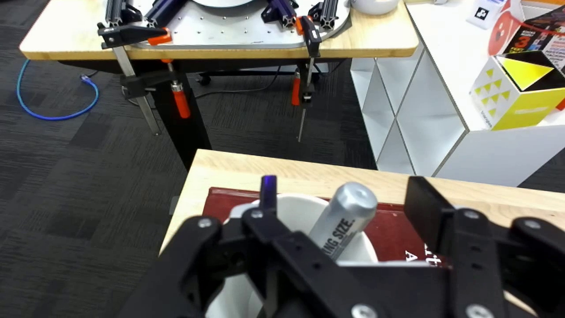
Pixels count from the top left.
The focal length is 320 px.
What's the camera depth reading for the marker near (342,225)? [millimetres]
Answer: 150 mm
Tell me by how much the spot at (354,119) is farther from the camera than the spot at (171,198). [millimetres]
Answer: 242 mm
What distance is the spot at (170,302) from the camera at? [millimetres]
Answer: 79 mm
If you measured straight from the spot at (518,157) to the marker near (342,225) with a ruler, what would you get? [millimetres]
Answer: 899 mm
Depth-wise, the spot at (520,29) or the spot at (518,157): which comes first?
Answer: the spot at (520,29)
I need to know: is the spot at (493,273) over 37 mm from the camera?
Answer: yes
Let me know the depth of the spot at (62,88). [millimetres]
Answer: 1630 mm
